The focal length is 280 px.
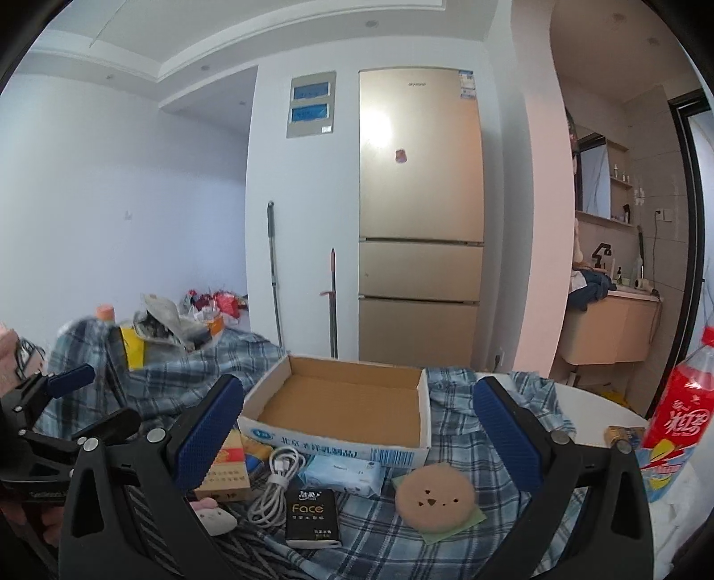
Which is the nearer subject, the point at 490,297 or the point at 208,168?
the point at 490,297

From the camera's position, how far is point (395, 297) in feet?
3.788

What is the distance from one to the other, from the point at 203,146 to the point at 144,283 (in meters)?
1.749

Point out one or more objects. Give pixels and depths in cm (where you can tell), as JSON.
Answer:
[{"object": "round tan plush cushion", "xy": [434, 496], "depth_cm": 20.9}, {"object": "tall gold refrigerator", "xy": [420, 223], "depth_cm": 106.0}, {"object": "pale blue tissue pack", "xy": [343, 474], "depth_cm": 23.9}, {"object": "rumpled blue plaid cloth", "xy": [508, 509], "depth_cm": 18.4}, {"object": "red soda bottle", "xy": [678, 416]}, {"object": "coiled white cable", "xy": [277, 483]}]

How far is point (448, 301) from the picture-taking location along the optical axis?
1107 millimetres

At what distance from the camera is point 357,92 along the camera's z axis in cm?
141.2

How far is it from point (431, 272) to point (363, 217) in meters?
0.362

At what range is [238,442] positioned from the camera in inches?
9.80

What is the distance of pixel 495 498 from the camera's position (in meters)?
0.209

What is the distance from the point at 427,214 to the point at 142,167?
8.794 feet

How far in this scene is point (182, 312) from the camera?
2613mm

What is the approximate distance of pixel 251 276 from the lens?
6.147 ft

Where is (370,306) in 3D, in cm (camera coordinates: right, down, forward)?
(6.1, 3.8, 118.4)

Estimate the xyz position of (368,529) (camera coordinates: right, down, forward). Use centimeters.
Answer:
(1.2, 22.1, 19.3)

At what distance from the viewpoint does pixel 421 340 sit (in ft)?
3.827

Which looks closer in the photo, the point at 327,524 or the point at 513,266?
the point at 327,524

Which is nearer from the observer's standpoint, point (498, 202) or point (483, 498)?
point (483, 498)

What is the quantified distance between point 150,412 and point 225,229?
11.157ft
